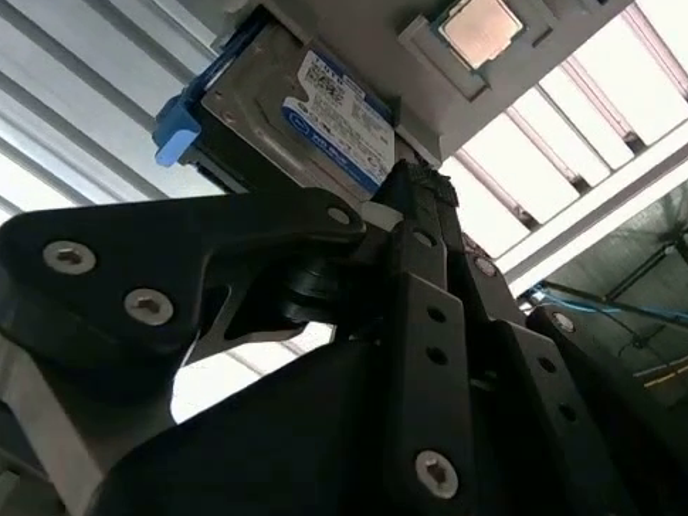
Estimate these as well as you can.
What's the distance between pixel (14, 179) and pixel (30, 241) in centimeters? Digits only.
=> 34.9
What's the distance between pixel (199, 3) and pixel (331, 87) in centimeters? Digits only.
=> 9.5
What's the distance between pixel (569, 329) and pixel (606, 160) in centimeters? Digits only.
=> 26.1
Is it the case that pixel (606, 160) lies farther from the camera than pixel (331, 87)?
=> yes
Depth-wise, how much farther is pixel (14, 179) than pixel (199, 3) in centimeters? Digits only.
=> 8.1
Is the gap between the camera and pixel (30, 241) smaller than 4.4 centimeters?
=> no
